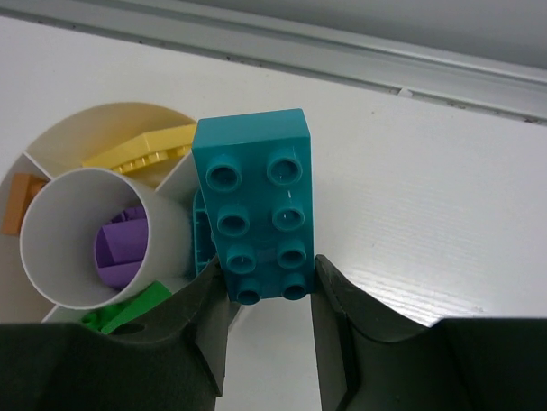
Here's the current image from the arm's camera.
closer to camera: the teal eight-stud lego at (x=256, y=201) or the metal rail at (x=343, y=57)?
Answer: The teal eight-stud lego
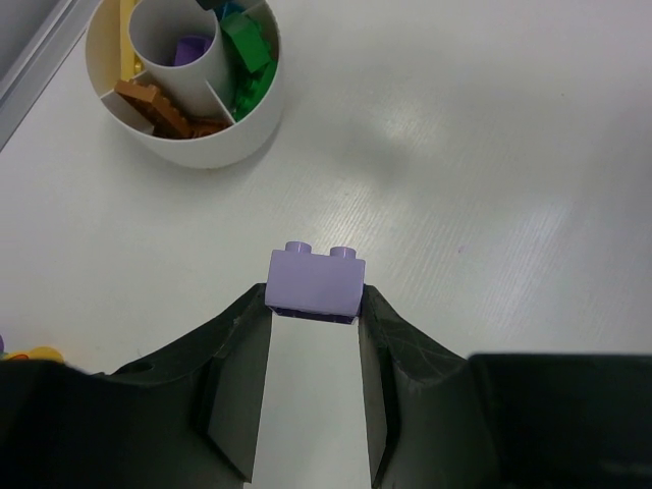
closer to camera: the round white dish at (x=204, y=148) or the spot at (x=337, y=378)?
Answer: The round white dish at (x=204, y=148)
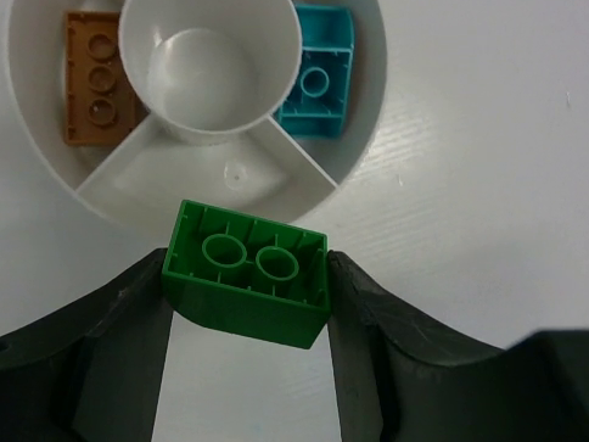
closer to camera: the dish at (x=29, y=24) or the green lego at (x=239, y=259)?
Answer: The green lego
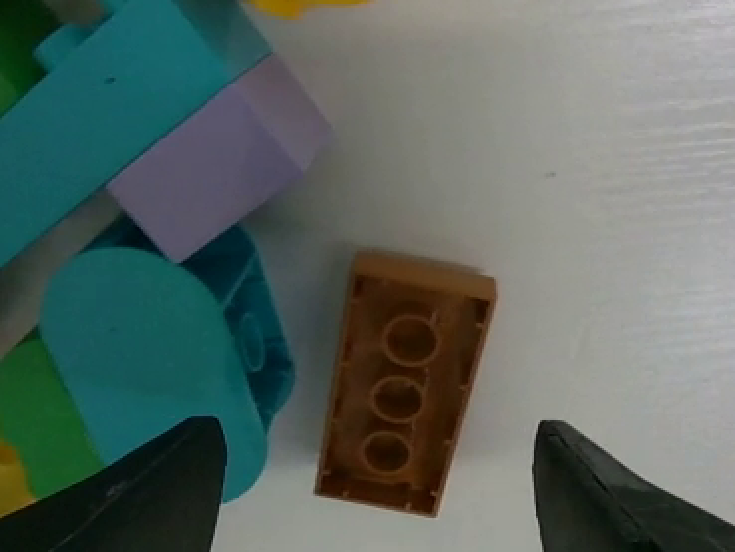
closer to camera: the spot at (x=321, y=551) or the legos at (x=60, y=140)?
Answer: The legos at (x=60, y=140)
